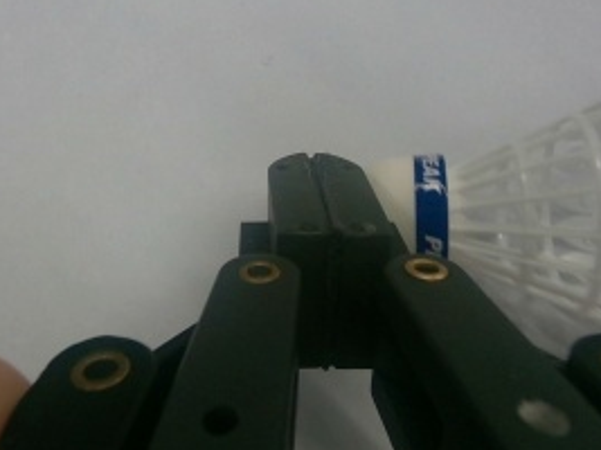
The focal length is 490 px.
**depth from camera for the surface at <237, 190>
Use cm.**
12.3

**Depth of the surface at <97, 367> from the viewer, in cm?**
6.0

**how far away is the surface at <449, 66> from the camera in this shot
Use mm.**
144

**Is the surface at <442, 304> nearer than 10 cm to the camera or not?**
yes

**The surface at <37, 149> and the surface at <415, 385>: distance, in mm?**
110

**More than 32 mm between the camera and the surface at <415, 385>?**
yes

